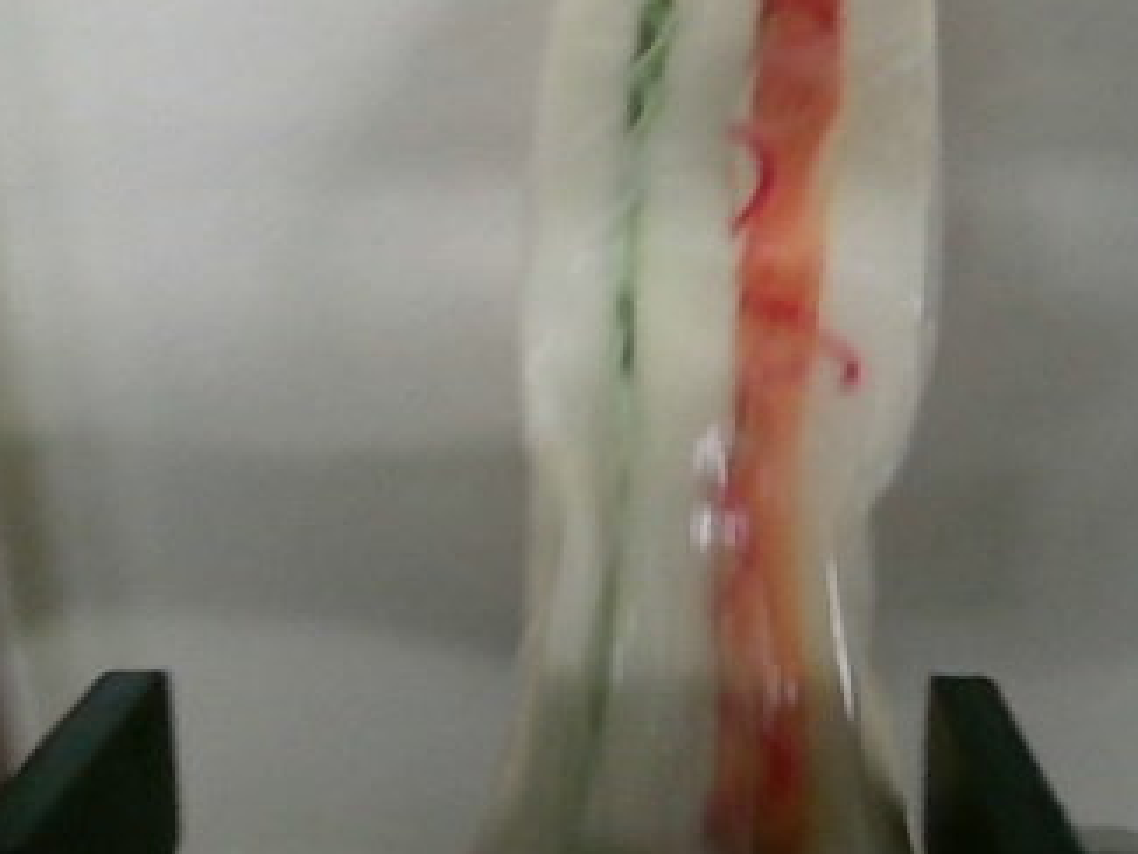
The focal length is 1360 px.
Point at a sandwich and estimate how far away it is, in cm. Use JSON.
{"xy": [723, 390], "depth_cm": 14.7}
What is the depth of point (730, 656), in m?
0.145
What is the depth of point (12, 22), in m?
0.211
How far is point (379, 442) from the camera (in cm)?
23.4
